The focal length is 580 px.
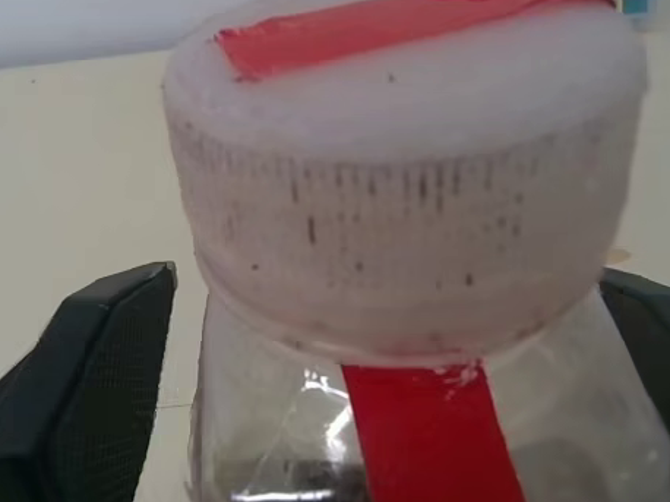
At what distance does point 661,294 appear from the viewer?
0.271ft

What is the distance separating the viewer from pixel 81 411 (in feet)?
0.21

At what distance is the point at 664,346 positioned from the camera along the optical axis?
7.7 cm

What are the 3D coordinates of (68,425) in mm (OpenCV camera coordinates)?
(-29, 19, 62)

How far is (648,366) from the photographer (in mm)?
80

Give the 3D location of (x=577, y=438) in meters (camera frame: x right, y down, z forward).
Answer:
(0.032, 0.025, 0.079)

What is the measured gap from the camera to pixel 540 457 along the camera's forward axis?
0.08m

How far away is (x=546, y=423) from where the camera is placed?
81 mm

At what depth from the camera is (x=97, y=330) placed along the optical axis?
72 millimetres

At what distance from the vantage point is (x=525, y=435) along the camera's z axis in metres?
0.08

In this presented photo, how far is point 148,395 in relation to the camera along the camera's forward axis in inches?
3.40
